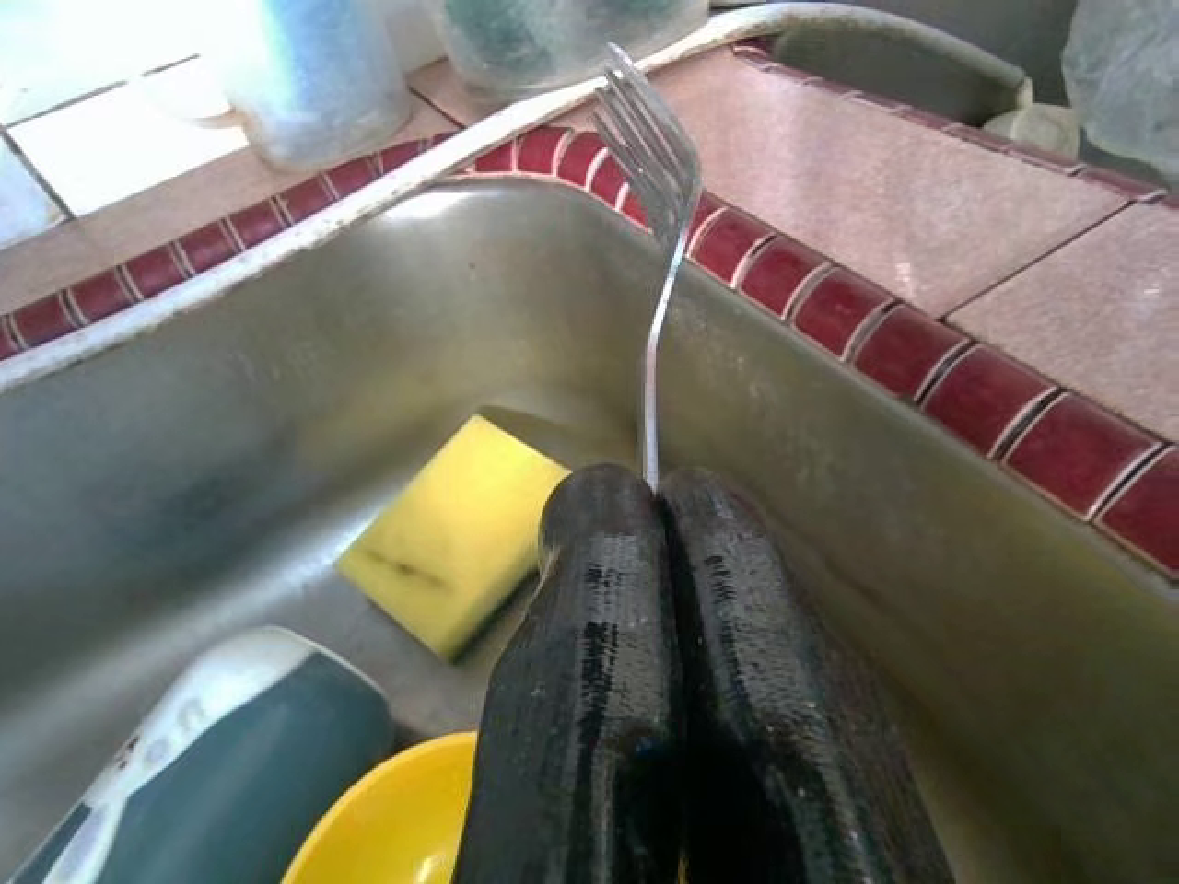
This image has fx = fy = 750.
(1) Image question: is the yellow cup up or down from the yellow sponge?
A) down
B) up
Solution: A
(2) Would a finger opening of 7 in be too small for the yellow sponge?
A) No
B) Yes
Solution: A
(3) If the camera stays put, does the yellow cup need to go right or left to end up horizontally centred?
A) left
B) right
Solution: B
